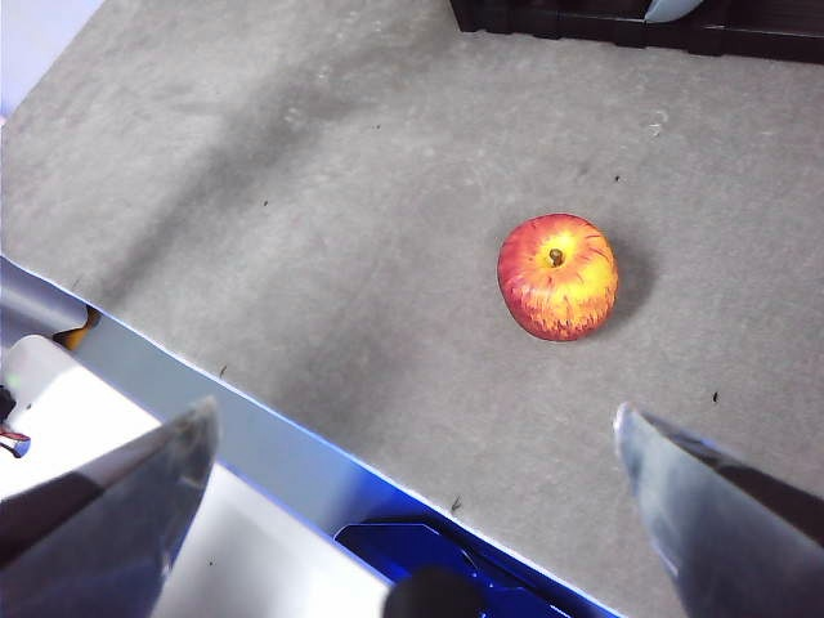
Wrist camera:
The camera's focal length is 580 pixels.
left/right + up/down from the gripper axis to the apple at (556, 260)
It's 7.8 centimeters right and 2.4 centimeters down.

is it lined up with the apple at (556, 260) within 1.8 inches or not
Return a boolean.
false

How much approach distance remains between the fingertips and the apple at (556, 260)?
Still 20.6 centimeters.

